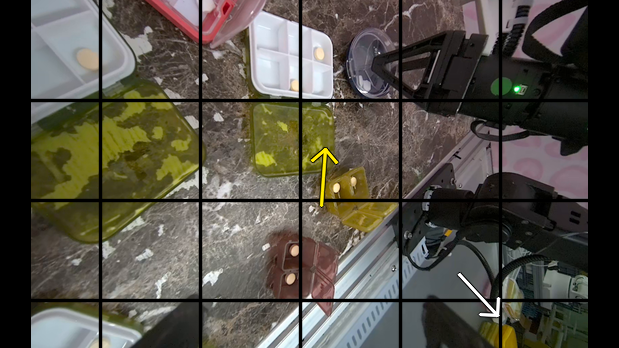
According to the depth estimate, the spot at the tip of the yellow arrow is 26.9cm from the camera.
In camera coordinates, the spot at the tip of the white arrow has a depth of 60.1cm.
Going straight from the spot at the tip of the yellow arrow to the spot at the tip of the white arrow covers 70.5cm.
